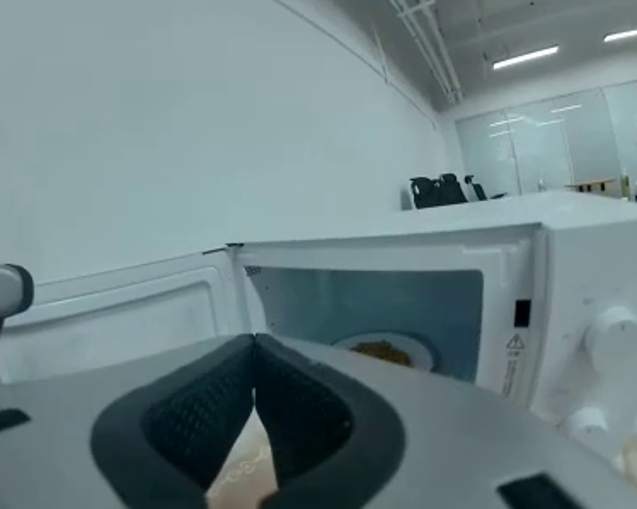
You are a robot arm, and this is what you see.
Does the gap between the lens and the spot at (402, 121) exceed 300 cm? (yes/no) No
what's the real distance the spot at (159, 263) to the spot at (160, 196) I get 38.8 cm.
What margin of depth does the spot at (29, 217) have over the spot at (159, 263)? Close to 4.2 cm.
Pick the nearer of the spot at (22, 257) and the spot at (445, 177). The spot at (22, 257), I think.
i need the depth for the spot at (164, 5) Around 47.8 cm.
What is the depth value of the spot at (160, 196)? About 55.1 cm.
